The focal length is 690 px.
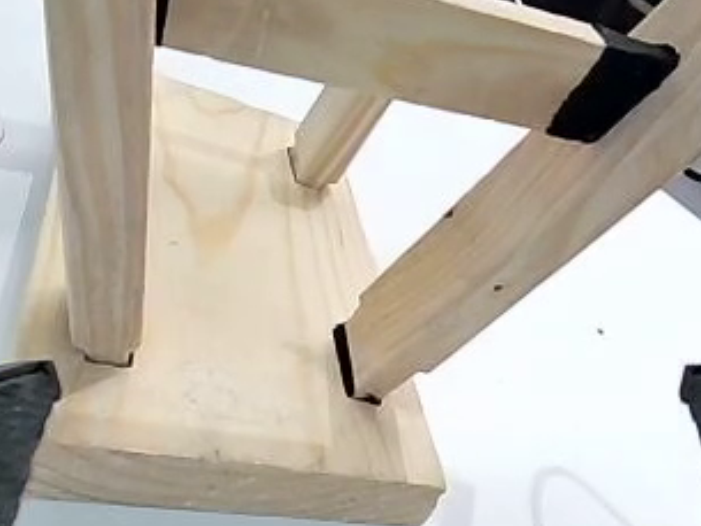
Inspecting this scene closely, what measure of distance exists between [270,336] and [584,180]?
0.12 m

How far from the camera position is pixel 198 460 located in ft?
0.62

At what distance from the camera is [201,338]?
0.739 ft

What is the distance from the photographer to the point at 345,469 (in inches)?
8.10

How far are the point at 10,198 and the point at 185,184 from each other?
6.7cm

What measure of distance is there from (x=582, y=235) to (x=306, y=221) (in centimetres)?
14.6

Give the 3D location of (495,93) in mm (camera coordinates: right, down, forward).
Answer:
(34, -39, 166)

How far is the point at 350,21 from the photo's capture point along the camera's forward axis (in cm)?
15.0

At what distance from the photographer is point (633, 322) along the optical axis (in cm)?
43.2

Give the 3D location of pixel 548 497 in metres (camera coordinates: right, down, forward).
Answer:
(0.080, 0.095, 0.272)

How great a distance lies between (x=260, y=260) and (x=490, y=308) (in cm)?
10.2

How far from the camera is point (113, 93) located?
140 millimetres

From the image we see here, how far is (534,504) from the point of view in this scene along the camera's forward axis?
0.27 meters

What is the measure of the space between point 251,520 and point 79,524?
0.164 ft

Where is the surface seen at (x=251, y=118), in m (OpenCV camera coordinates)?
(-0.051, -0.073, 0.369)

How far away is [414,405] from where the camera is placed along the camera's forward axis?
0.24 meters

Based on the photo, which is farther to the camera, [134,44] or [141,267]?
[141,267]

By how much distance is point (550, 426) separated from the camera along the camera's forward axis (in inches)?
12.19

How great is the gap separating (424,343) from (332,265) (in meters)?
0.08
